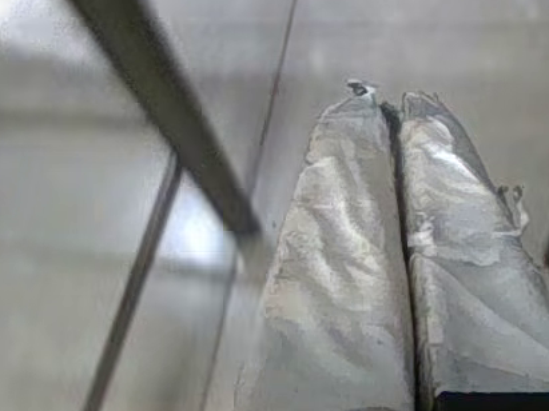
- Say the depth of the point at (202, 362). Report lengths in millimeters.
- 878 mm
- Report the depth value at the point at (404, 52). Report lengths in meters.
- 1.047 m
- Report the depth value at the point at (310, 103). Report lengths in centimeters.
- 104.0 cm
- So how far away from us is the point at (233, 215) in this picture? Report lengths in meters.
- 0.891 m
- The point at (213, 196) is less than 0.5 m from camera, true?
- no
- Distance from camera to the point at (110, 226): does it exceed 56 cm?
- yes
